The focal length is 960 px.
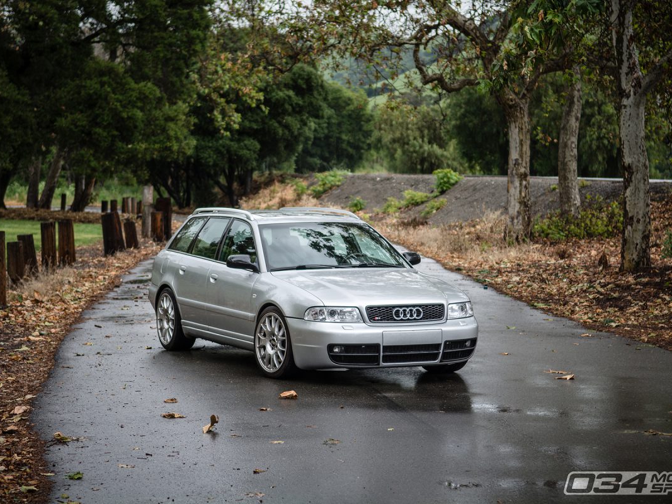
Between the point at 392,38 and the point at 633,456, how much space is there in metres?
18.4

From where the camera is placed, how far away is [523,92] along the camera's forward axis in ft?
80.4

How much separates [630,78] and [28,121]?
25.3 metres

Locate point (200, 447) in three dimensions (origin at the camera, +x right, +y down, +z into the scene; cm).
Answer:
(-94, 136, 667)

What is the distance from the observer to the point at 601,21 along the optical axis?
59.2ft

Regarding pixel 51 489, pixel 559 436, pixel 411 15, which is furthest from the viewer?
pixel 411 15

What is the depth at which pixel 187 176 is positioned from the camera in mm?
59562

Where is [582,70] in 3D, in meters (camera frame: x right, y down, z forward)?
(6.25, -4.60, 24.18)

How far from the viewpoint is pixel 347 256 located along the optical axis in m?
10.1

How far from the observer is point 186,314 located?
35.7ft

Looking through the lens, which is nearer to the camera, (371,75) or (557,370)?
(557,370)

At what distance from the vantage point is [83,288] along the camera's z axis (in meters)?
17.8

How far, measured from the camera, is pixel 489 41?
23910 mm

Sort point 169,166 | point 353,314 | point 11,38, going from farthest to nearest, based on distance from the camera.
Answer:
point 169,166 → point 11,38 → point 353,314

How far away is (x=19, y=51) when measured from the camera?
3723cm

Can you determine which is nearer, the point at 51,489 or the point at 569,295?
the point at 51,489

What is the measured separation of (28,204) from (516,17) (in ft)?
130

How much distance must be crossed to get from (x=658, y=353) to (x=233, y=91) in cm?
3793

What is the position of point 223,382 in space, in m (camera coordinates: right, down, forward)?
(-1.08, 1.25, 9.20)

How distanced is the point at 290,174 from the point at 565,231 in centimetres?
4049

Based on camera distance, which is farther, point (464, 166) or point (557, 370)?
point (464, 166)

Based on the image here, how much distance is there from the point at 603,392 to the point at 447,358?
4.75 ft

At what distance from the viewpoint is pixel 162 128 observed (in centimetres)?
3946
